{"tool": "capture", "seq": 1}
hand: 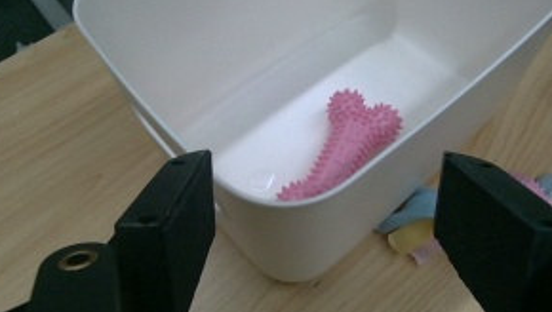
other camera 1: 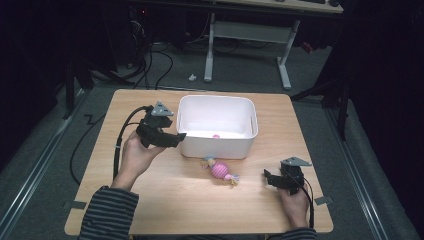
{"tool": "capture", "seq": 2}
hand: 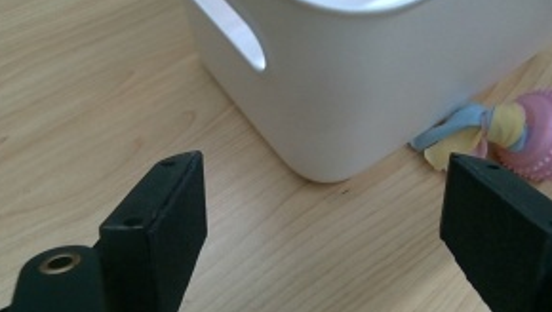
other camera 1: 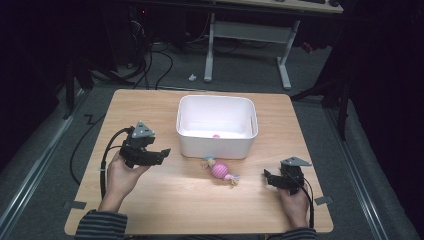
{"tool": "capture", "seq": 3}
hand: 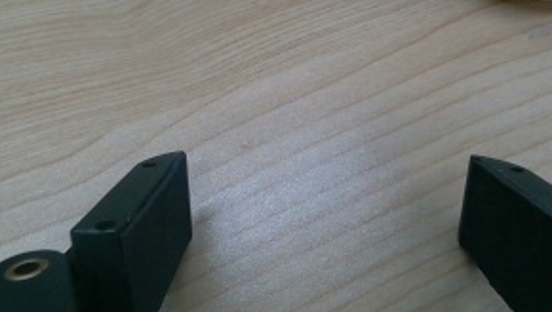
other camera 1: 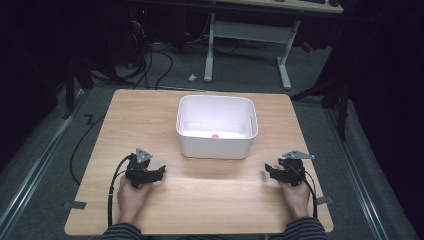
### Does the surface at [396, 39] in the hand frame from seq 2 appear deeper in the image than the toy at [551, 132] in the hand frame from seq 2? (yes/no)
no

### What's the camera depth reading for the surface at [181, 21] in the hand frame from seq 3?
approximately 142 mm

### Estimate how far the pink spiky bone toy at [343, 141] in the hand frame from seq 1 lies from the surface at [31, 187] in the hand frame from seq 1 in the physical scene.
approximately 242 mm

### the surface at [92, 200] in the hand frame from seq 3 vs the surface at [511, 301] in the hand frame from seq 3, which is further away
the surface at [92, 200] in the hand frame from seq 3

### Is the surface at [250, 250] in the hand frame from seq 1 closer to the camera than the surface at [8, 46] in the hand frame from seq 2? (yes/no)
yes

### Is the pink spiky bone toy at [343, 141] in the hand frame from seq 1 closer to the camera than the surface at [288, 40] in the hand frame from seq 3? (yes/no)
no

